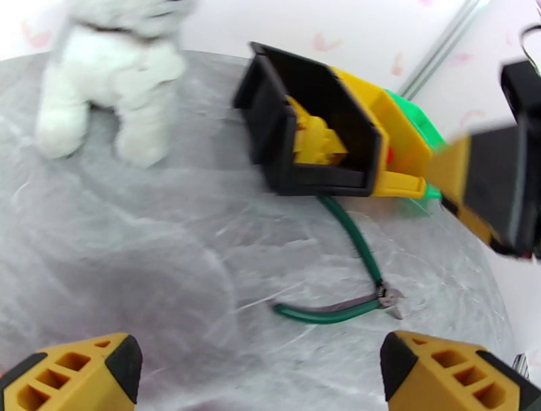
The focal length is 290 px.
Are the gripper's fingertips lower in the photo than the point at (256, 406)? No.
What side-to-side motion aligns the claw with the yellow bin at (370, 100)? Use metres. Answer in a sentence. To line the gripper up with the yellow bin at (370, 100), it needs to move 0.171 metres right.
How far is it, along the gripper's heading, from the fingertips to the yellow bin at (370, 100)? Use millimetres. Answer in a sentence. Along the tool axis, the yellow bin at (370, 100) sits beyond the tool tip by 377 millimetres.
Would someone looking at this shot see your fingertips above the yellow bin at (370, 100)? No.
